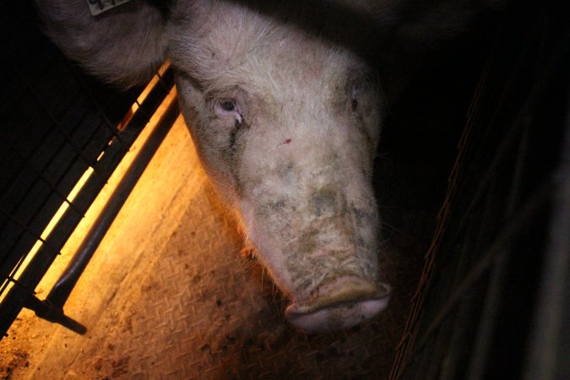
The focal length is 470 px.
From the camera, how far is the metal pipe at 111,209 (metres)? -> 0.783 metres
